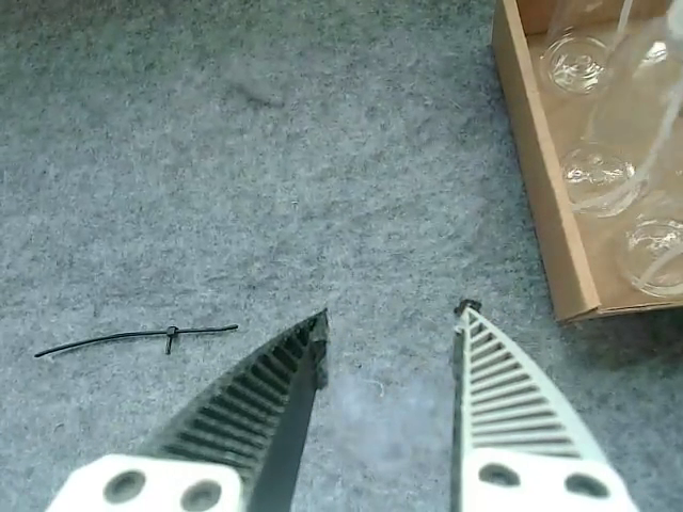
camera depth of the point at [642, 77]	238 mm
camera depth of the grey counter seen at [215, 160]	267 mm
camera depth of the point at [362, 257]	241 mm
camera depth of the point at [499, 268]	230 mm
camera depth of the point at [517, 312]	224 mm
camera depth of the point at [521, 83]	211 mm
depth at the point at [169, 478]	75 mm
